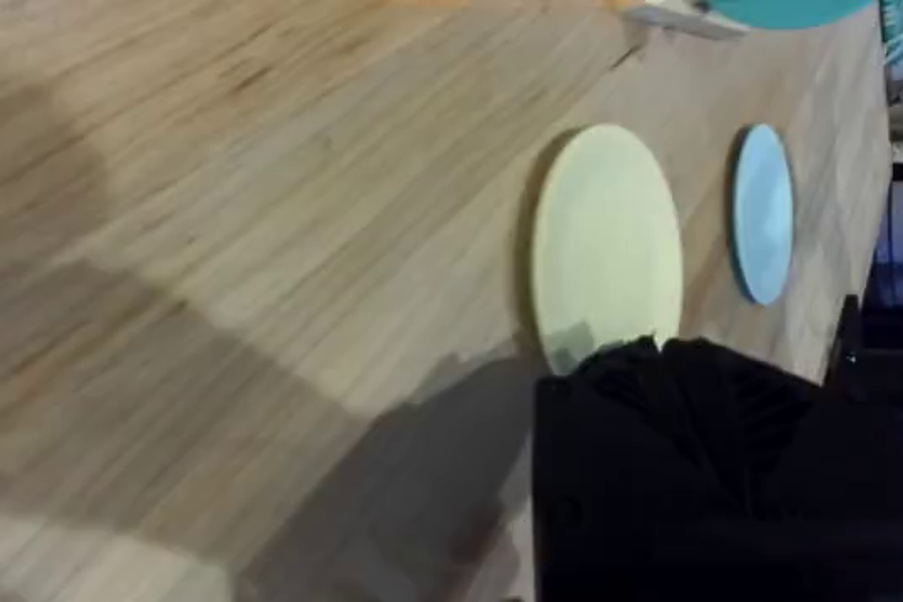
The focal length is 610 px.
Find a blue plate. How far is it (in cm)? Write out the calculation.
Location: (765, 181)
Endpoints: (763, 126), (763, 303)
Size in pixels = 303 − 126 = 177 px
Actual size ≈ 11.3 cm
Depth = focal length × actual size / size in pixels = 610 × 11.3 / 177 = 38.9 cm
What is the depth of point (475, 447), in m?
0.18
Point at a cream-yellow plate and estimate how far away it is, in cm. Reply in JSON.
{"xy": [604, 236], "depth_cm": 24.2}
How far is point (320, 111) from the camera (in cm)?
14.2
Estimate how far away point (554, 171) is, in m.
0.21
